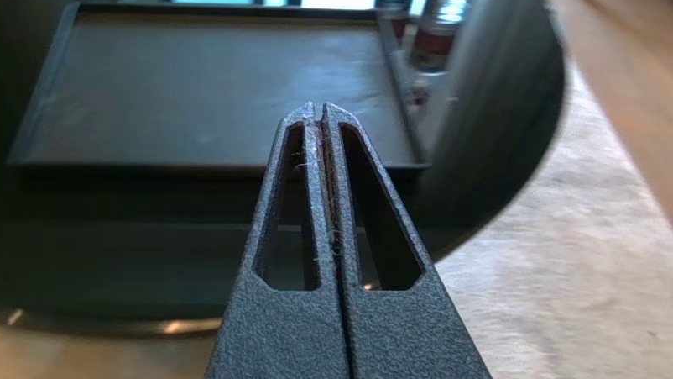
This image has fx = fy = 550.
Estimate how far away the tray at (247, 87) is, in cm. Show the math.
True span ~ 37.2 cm
Opposite edges: (37, 83), (399, 91)
Span in pixels = sqrt((399 - 37)**2 + (91 - 83)**2) = 362 px
Depth = focal length * true span / span in pixels = 550 * 37.2 / 362 = 56.5 cm
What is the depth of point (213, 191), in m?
0.476
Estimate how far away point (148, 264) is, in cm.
42.3
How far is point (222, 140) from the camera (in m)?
0.512
